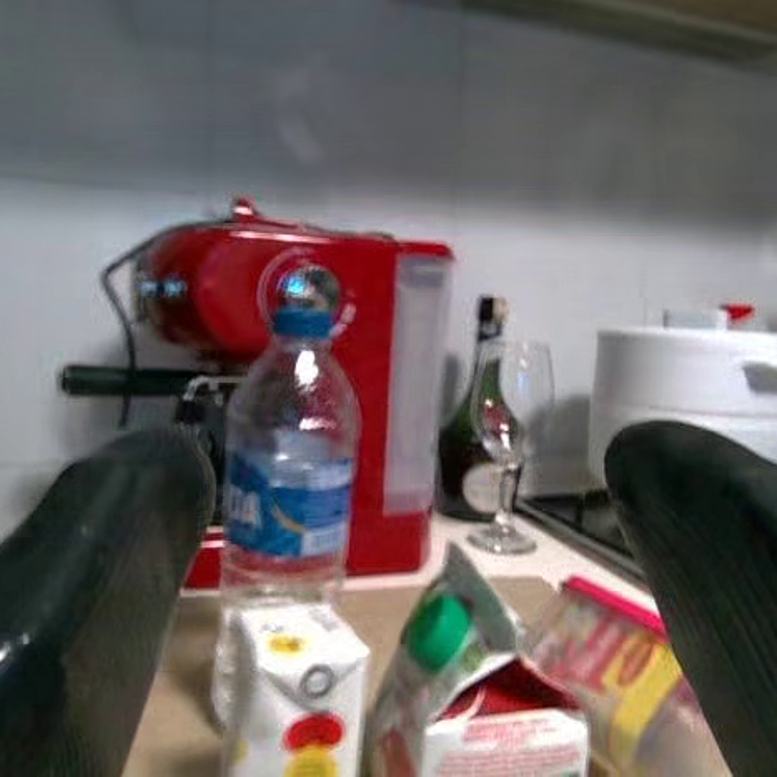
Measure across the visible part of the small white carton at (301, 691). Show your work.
Physical span ≈ 4.3 cm
Endpoints: (235, 687), (363, 696)
Span in the image = √((363 − 235)² + (696 − 687)²) = 128 px
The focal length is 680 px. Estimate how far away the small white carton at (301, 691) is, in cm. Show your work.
Depth = focal length × physical span ÷ span in the image = 680 × 4.3 ÷ 128 = 22.8 cm
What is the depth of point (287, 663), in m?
0.216
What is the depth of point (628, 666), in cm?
28.7
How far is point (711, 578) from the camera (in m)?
0.074
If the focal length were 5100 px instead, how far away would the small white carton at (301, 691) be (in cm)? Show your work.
Depth = focal length × physical span ÷ span in the image = 5100 × 4.3 ÷ 128 = 171.3 cm
